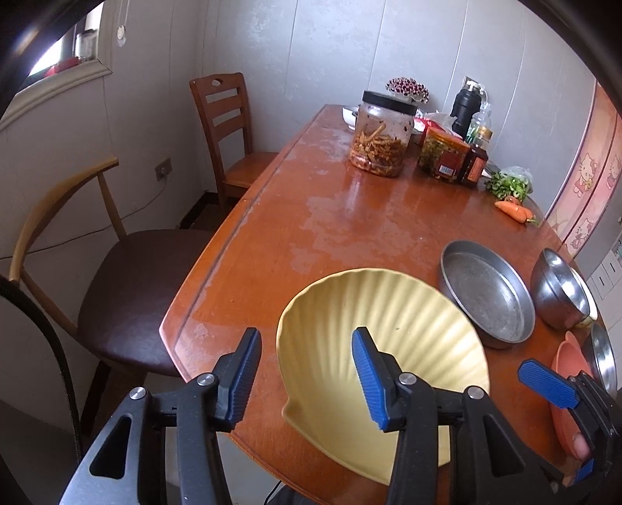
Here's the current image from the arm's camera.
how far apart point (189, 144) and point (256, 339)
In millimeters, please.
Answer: Looks like 1326 millimeters.
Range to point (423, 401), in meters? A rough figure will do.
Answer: I'd say 0.06 meters.
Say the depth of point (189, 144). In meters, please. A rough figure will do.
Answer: The camera is 1.04 meters from point (189, 144).
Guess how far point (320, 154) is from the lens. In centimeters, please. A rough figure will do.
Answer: Depth: 40 centimeters.
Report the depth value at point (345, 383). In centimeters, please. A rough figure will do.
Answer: 14 centimeters from the camera.
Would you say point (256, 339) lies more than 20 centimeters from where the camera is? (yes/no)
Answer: no
